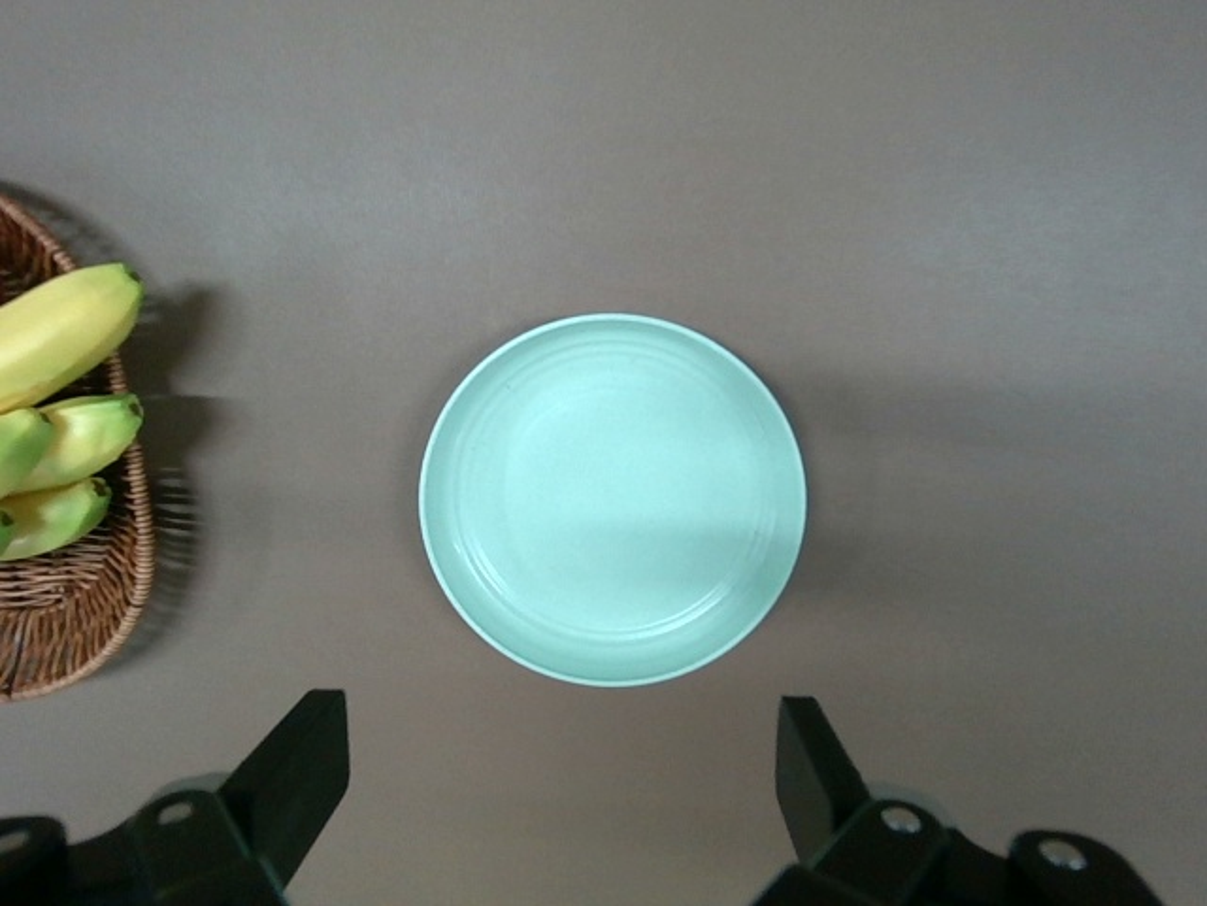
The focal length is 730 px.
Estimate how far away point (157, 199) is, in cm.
37.0
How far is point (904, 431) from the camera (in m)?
0.389
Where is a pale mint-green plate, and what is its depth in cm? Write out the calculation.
Position in the image: (613, 480)
Opposite edges: (420, 487), (804, 513)
Apparent size = √((804 − 420)² + (513 − 487)²) = 385 px
Physical size ≈ 19.9 cm
Depth = focal length × physical size / apparent size = 730 × 19.9 / 385 = 37.7 cm
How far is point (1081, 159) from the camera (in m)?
0.358
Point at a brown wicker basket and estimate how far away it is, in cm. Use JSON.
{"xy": [72, 603], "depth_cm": 40.9}
